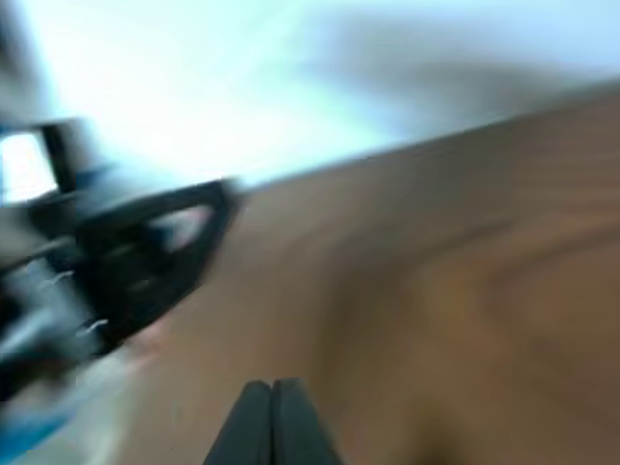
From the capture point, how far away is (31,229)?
26.4 cm

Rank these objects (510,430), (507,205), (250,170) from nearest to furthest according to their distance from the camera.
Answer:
1. (510,430)
2. (507,205)
3. (250,170)

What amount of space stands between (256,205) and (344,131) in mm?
270

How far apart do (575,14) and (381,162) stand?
0.676 feet

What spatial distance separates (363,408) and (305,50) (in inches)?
10.44

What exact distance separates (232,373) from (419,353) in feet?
1.04

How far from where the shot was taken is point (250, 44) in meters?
0.41

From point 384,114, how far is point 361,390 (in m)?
0.22

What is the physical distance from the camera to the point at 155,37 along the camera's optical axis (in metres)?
0.49

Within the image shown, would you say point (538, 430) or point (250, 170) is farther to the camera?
point (250, 170)

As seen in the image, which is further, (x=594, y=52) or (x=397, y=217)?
(x=397, y=217)

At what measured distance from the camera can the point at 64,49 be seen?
2.239ft

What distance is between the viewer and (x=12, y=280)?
289 millimetres

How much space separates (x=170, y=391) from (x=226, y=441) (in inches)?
30.77

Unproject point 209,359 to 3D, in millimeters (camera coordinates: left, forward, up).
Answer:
(137, 660, -173)

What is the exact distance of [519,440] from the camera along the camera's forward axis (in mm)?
222

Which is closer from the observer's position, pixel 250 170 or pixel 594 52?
pixel 594 52

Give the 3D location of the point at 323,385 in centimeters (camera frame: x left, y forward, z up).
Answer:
(-1.0, 37.9, -11.7)

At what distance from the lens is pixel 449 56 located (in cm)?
31.2

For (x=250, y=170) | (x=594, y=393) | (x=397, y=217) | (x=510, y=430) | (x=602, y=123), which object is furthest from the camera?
(x=250, y=170)

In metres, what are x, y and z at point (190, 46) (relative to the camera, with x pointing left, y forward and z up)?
(0.117, 0.472, 0.182)

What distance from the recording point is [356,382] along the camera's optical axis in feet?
1.12

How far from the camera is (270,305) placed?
538 mm
